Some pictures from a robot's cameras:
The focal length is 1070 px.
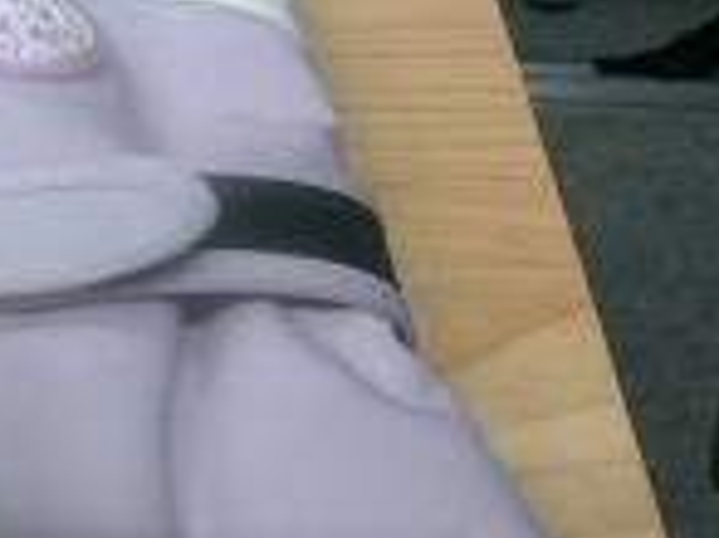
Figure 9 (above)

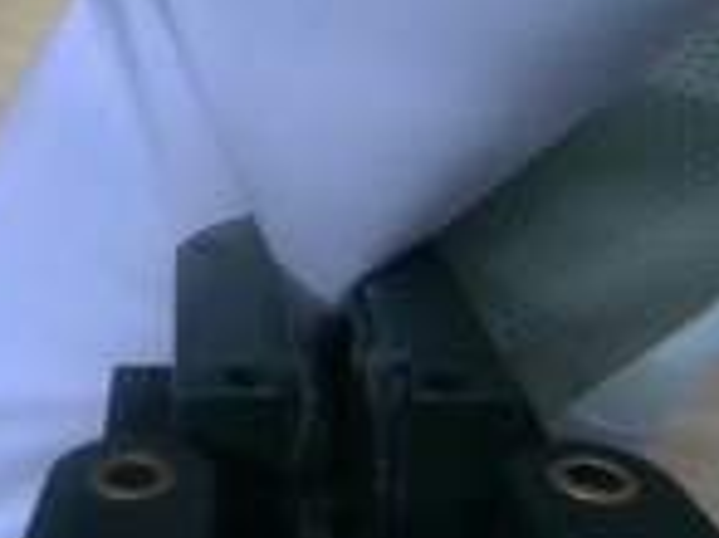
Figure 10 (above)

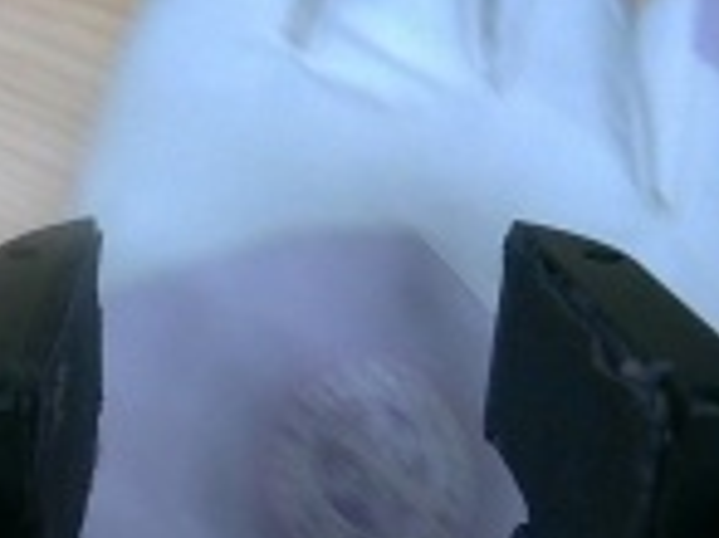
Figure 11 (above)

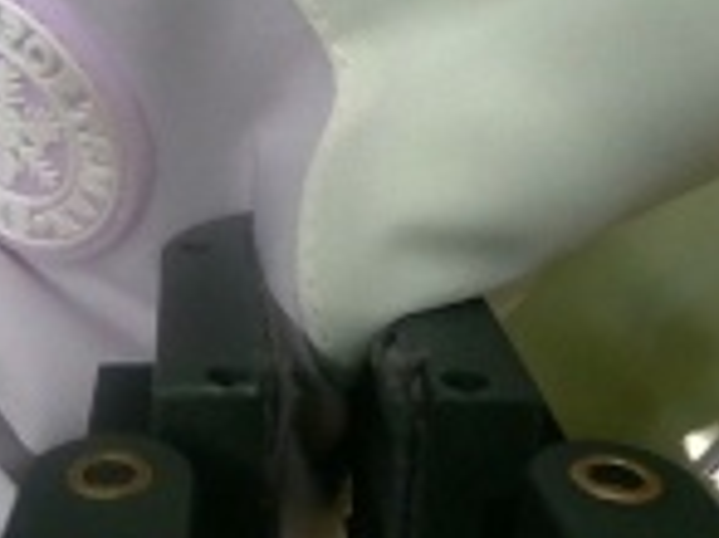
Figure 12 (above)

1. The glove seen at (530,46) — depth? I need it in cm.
8.1cm
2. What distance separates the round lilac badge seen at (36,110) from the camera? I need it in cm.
8.6cm
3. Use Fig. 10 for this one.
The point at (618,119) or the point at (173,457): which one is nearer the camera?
The point at (173,457)
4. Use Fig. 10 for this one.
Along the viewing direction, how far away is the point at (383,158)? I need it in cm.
8.4cm
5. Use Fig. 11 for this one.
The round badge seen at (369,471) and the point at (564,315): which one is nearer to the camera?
The point at (564,315)
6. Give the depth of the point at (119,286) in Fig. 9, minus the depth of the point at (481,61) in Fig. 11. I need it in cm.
-4.5cm
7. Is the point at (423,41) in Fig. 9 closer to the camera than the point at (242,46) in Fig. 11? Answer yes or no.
No
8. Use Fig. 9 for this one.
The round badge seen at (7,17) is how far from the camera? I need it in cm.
15.1cm
